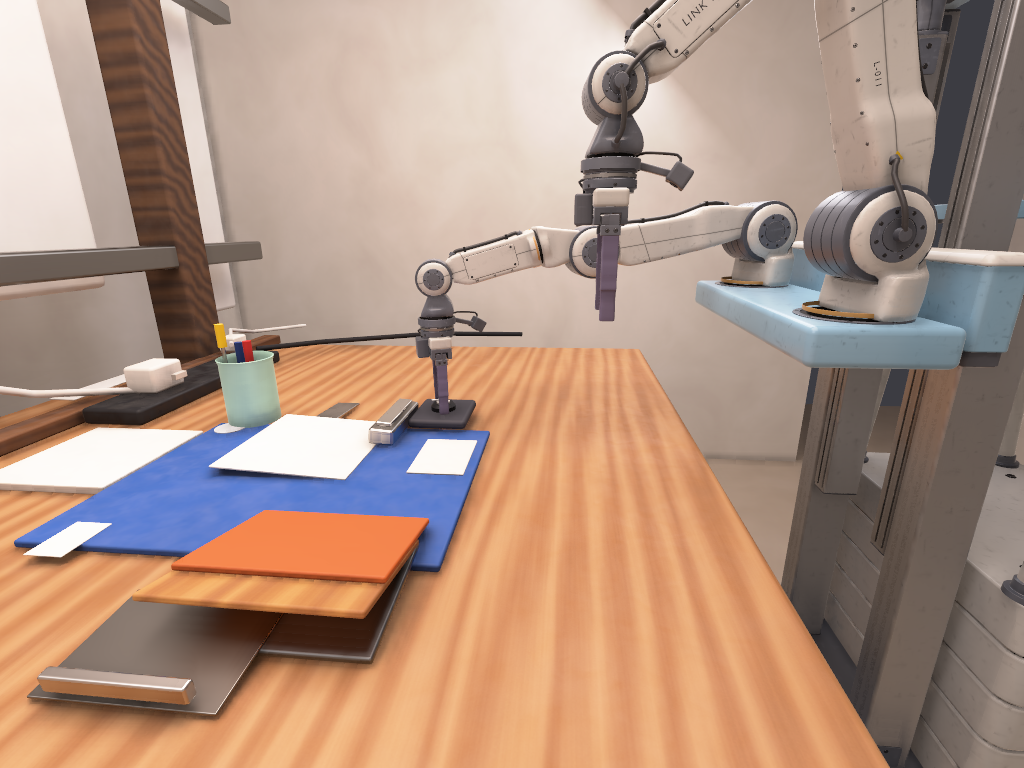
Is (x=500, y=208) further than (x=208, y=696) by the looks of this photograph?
Yes

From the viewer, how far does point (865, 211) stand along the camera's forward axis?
1.854 ft

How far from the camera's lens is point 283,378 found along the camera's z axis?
133.4 centimetres

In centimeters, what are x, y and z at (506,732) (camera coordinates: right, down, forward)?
(-0.4, 27.1, 39.2)

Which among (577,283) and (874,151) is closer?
(874,151)

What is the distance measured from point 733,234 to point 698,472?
1.472 feet

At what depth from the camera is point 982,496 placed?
70.8cm

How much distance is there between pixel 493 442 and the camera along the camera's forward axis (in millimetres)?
922

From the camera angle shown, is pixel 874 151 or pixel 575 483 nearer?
pixel 874 151

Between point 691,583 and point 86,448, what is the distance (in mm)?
1001

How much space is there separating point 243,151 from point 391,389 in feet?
5.900

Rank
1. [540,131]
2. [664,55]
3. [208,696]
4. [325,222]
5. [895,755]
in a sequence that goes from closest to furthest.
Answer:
[208,696]
[664,55]
[895,755]
[540,131]
[325,222]

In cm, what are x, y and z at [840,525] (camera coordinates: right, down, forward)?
(69.3, 29.8, 106.4)

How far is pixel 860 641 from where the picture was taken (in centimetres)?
104.8

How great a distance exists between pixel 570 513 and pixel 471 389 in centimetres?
58.8

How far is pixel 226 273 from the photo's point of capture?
1.757m

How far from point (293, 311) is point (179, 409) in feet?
4.977

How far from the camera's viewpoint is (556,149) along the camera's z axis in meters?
2.182

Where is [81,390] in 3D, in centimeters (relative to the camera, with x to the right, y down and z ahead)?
(-90.5, 1.4, 106.0)

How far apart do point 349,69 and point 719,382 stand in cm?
217.5

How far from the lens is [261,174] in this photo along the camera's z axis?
234.1cm

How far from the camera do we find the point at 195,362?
1386mm

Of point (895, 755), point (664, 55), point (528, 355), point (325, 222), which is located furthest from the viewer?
point (325, 222)
